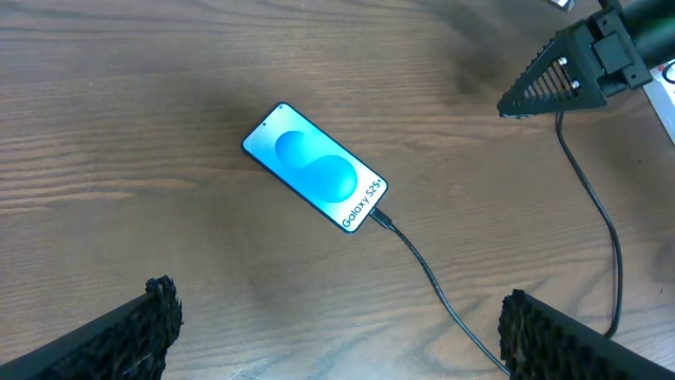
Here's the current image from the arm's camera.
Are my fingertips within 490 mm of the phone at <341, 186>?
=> Yes.
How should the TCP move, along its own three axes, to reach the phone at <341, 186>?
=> Right 1 mm, down 88 mm, forward 265 mm.
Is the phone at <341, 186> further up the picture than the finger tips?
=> Yes.
